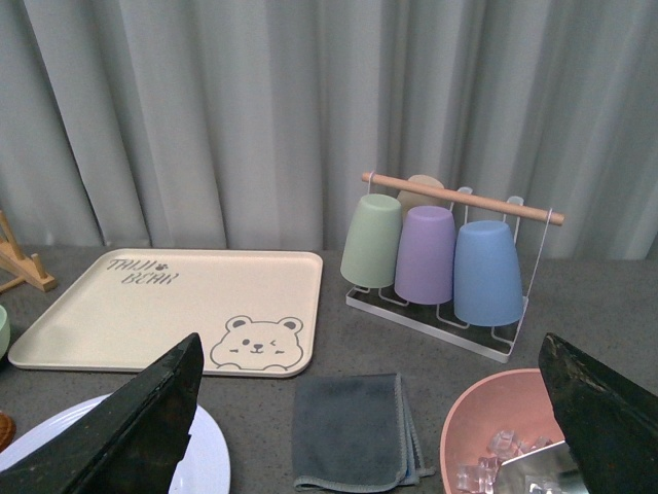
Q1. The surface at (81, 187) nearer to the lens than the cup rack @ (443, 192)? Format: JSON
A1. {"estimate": false}

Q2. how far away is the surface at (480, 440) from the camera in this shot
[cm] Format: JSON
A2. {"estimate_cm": 36.0}

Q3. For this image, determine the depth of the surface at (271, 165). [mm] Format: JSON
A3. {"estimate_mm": 654}

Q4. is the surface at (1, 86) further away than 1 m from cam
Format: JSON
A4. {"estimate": false}

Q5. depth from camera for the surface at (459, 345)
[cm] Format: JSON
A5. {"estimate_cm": 52.7}

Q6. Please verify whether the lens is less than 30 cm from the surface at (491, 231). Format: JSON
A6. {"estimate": false}

